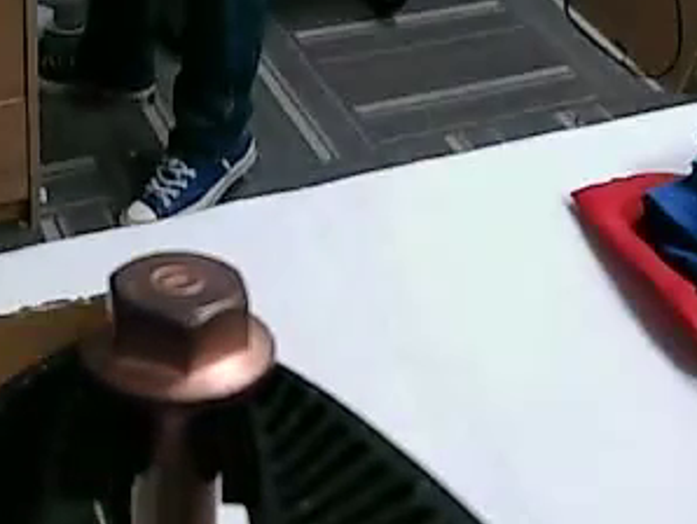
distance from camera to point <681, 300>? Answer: 59.2 cm
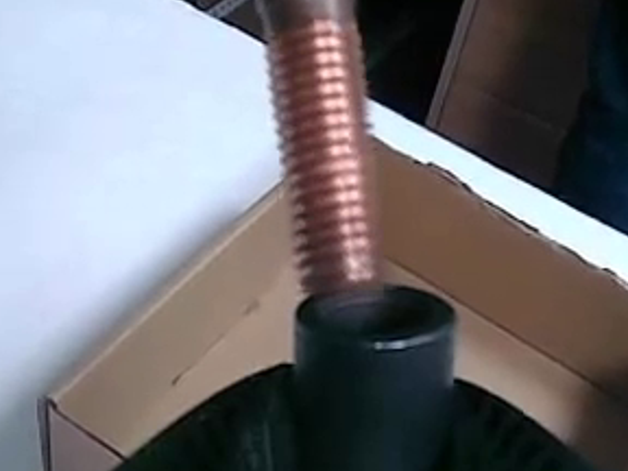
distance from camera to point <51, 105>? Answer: 41.5 cm
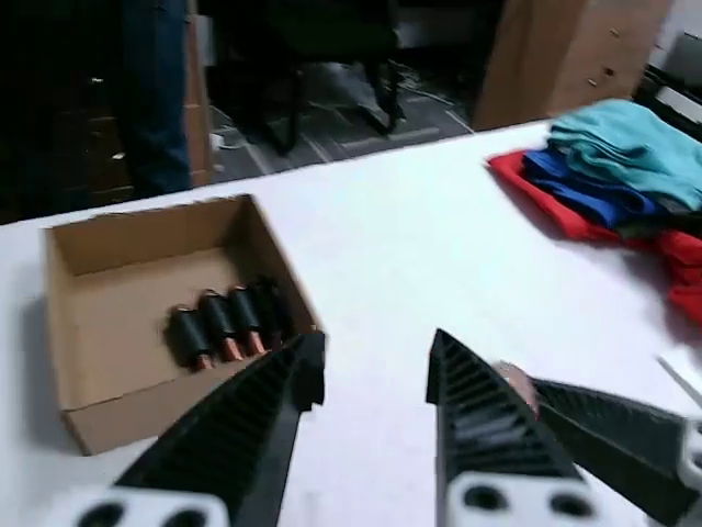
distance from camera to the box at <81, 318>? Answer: 36.5 cm
